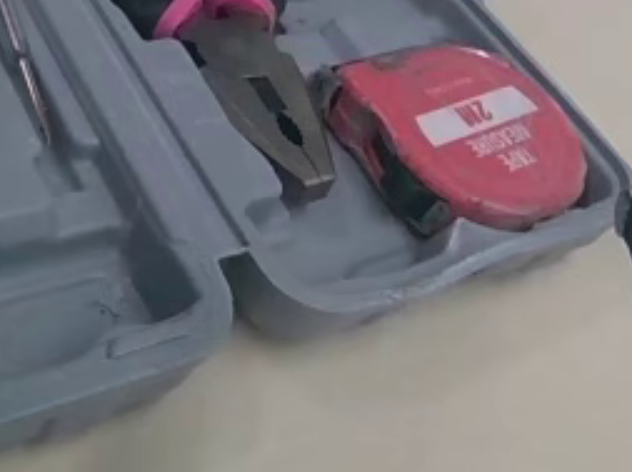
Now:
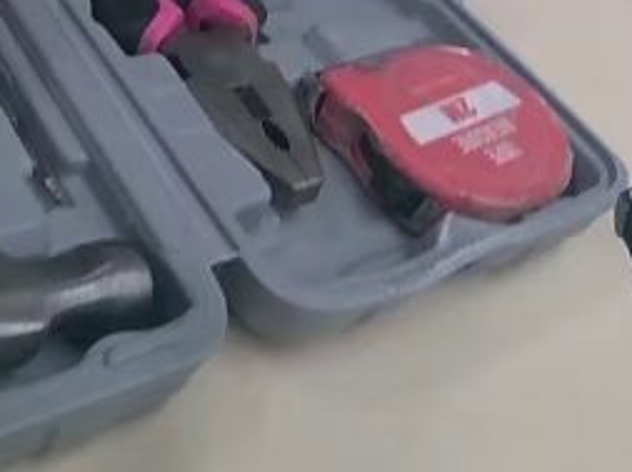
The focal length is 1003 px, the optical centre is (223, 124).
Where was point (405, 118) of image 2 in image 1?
[420, 119]
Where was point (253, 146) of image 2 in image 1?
[266, 138]
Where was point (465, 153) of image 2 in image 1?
[479, 158]
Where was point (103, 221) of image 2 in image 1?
[112, 207]
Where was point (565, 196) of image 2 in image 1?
[577, 206]
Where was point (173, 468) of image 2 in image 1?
[171, 462]
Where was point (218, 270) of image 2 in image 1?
[225, 265]
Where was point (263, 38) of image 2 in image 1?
[280, 29]
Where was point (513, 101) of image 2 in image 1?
[529, 107]
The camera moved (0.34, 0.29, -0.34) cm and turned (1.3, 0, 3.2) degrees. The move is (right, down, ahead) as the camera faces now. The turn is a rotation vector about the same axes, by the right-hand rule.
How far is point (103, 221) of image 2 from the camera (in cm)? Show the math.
Match in image 1: (112, 207)
Lens distortion: small
With the camera's turn undone = (112, 207) rotated by (-1.3, 0, -3.2) degrees = (117, 236)
Disparity in y = 236 - 221 = 15 px
Pixels from centre = 236 - 124 = 112 px
Depth = (focal length * move down - pixels from centre * move ahead) / disparity = (1003 * 0.29 - 112 * (-0.34)) / 15 = (290.87 - (-38.08)) / 15 = 328.95 / 15 = 21.9 cm
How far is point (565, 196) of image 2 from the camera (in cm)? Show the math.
Match in image 1: (577, 206)
Lens distortion: small
With the camera's turn undone = (577, 206) rotated by (-1.3, 0, -3.2) degrees = (582, 209)
Disparity in x = 582 - 565 = 17 px
Pixels from centre = 582 - 223 = 359 px
Depth = (focal length * move right - pixels from centre * move ahead) / disparity = (1003 * 0.34 - 359 * (-0.34)) / 17 = (341.02 - (-122.06)) / 17 = 463.08 / 17 = 27.2 cm
